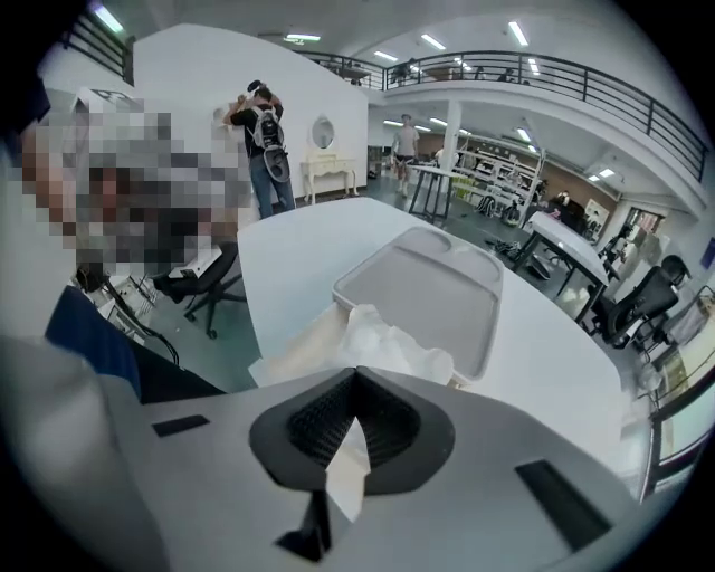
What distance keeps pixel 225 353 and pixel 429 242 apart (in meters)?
1.324

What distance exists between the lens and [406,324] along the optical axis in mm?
177

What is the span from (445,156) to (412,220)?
169.31 inches

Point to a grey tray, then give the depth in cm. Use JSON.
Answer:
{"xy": [429, 293], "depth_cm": 20.5}

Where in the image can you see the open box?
[292, 355]

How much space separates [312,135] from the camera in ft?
7.812

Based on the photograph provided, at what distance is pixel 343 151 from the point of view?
2.928 m

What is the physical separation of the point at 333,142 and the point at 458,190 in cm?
335.8

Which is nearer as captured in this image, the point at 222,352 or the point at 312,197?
the point at 222,352

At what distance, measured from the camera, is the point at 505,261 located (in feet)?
5.501

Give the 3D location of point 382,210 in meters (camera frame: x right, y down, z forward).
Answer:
(0.100, -0.291, 0.626)

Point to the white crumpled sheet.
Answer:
(385, 341)

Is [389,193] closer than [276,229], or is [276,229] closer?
[276,229]

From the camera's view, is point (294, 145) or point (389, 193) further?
point (389, 193)

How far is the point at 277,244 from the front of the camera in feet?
1.489

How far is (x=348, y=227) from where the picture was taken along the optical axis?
0.518 metres

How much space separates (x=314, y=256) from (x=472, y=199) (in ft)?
16.736

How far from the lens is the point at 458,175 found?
6.341ft

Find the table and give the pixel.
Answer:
(549, 345)

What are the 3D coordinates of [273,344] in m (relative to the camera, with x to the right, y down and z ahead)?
(-0.136, 0.097, 0.247)

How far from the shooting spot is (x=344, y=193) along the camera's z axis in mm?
3444
